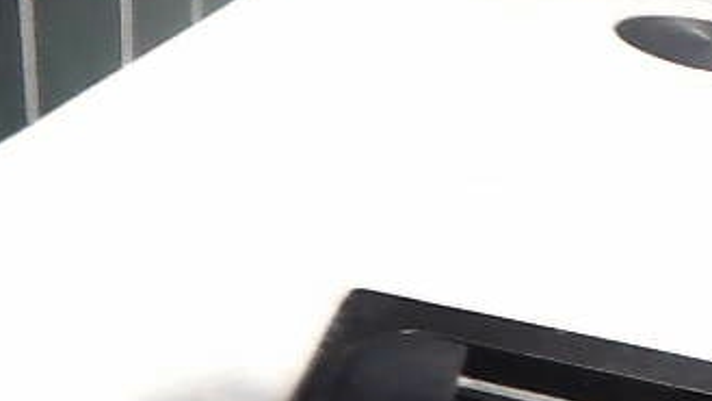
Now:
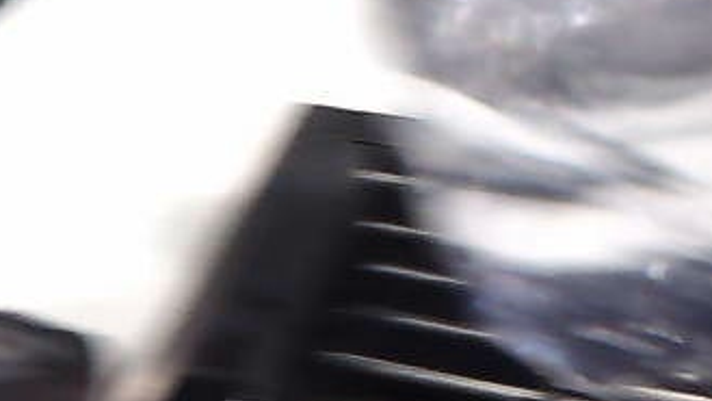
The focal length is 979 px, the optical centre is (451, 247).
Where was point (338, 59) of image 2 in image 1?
[410, 250]
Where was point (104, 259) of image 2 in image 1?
out of view
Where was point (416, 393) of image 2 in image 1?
out of view
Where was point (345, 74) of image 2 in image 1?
[422, 267]
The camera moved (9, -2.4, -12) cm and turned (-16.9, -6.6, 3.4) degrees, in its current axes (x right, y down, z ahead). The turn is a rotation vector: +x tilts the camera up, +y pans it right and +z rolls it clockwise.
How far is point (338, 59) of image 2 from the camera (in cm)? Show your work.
Match in image 1: (410, 250)
Lens distortion: small
Corrected for the turn = (410, 250) rotated by (16.9, 6.6, -3.4) degrees = (516, -48)
Parallax in x = 516 − 338 = 178 px
Pixels from centre = 516 − 451 = 65 px
Depth = (focal length × move right − pixels from centre × move ahead) ÷ parallax = (979 × 9 − 65 × (-12)) ÷ 178 = (8811 − (-780)) ÷ 178 = 9591 ÷ 178 = 53.9 cm
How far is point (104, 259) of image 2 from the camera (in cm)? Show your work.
Match in image 1: out of view, so can't triangulate
Depth ≈ 42.9 cm
